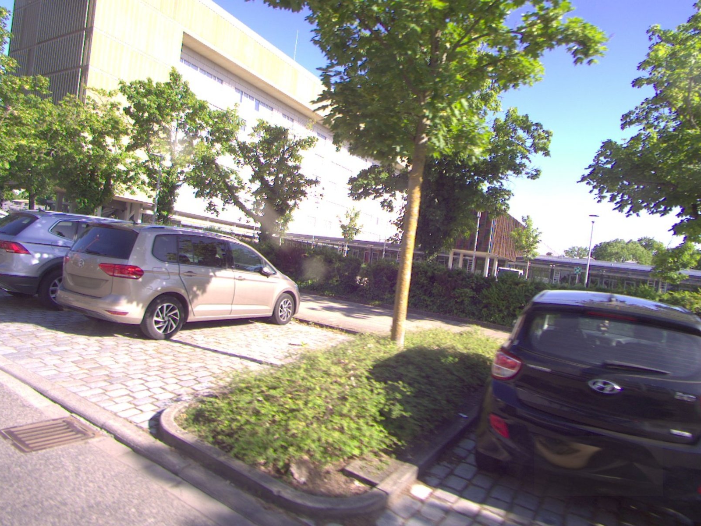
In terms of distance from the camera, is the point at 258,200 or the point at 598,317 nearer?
the point at 598,317

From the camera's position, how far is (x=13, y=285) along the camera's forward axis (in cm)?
712

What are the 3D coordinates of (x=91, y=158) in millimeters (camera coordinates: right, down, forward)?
(-14686, -5715, 25257)

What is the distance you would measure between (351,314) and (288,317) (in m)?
2.25

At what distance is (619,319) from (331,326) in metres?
6.54

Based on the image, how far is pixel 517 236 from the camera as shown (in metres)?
29.9

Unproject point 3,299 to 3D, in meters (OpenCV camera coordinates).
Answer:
(-6.33, 0.64, 8.10)

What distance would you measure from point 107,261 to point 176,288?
3.14ft

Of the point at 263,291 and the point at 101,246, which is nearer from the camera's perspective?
the point at 101,246

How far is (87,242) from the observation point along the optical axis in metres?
6.37

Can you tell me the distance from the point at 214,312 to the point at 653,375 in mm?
6224

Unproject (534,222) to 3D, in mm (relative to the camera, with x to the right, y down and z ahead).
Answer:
(12275, -2575, 28558)

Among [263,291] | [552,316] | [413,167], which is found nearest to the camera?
[552,316]

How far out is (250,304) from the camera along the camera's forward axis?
796 cm

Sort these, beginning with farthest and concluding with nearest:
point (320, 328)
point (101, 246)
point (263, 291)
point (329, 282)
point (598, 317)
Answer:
point (329, 282) → point (320, 328) → point (263, 291) → point (101, 246) → point (598, 317)

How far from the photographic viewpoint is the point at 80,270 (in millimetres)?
6250

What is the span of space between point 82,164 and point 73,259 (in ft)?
68.4

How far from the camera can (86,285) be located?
20.2ft

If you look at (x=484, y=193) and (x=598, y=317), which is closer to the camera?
(x=598, y=317)

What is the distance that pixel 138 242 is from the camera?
618 centimetres

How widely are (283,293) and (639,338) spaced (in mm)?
6783

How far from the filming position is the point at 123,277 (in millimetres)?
5978

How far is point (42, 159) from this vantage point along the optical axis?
25417 mm
